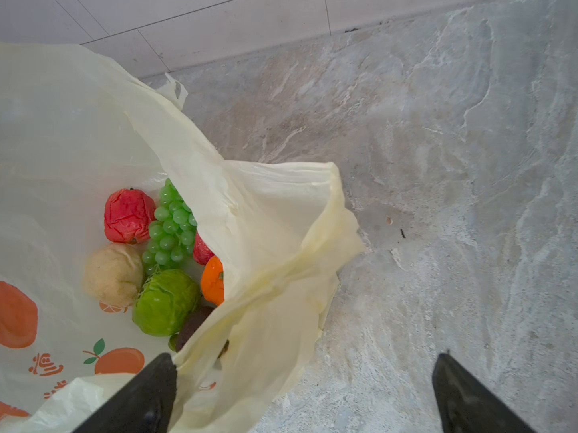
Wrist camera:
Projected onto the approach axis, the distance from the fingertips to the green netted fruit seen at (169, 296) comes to 17.4 cm.
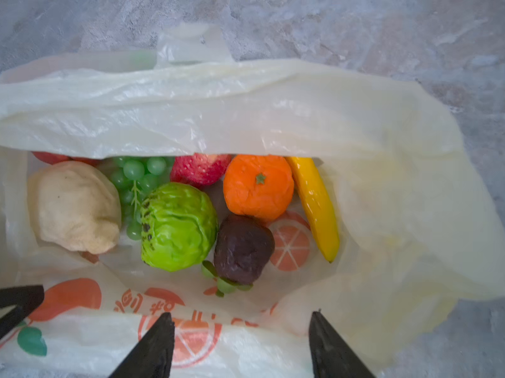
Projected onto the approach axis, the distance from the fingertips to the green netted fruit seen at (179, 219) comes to 8.3 cm.
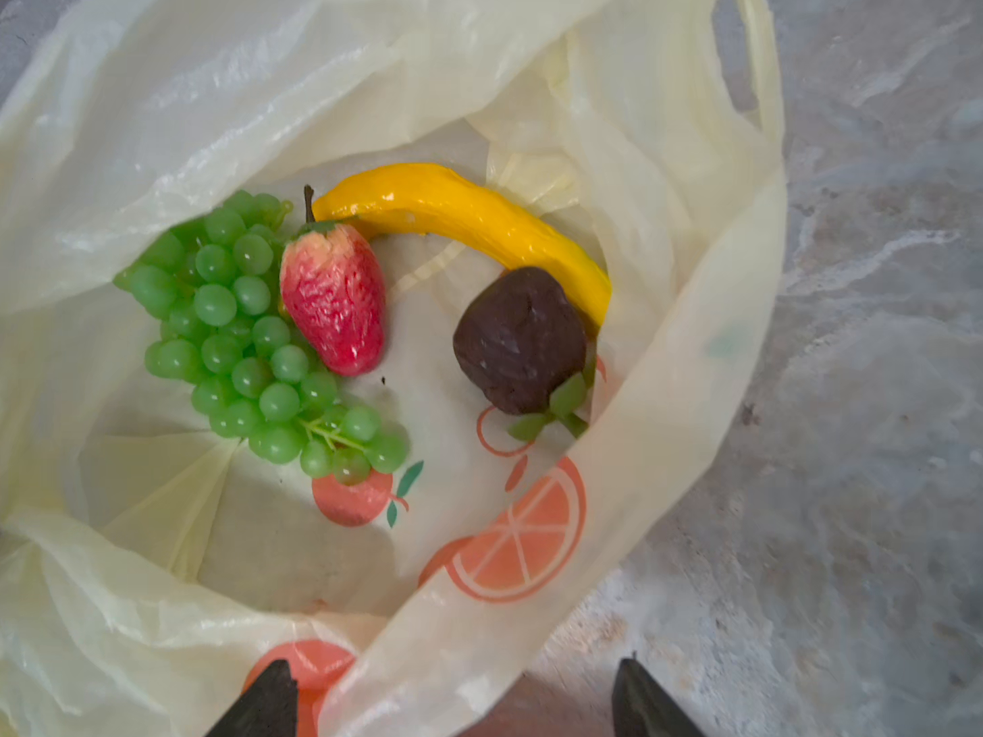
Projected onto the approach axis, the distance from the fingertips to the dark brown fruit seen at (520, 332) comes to 12.3 cm.
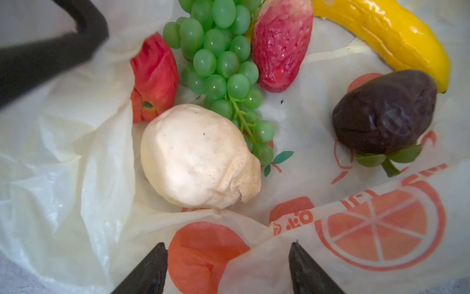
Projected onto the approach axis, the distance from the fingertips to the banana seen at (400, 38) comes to 11.6 cm.
